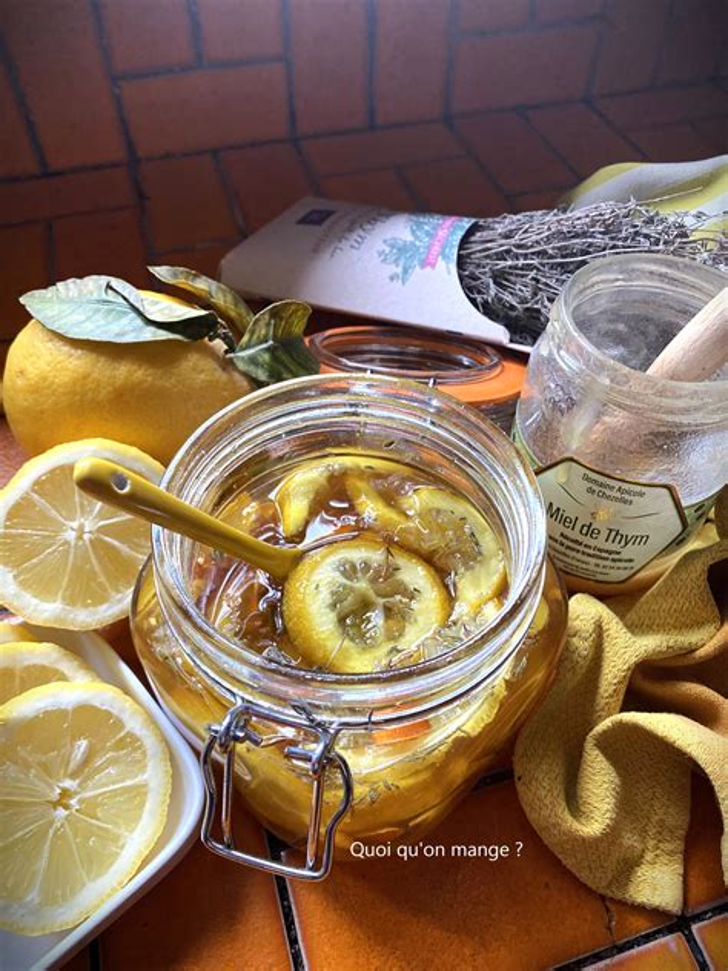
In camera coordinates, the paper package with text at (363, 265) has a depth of 53 cm.
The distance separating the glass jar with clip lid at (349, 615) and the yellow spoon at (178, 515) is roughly 6 cm.
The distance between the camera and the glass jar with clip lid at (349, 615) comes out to 35 cm.
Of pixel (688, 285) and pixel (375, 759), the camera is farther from pixel (688, 285).
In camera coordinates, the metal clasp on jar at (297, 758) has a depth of 32 cm.
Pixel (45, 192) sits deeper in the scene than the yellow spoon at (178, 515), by 31 cm.
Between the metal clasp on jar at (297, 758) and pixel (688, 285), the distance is 19 cm.
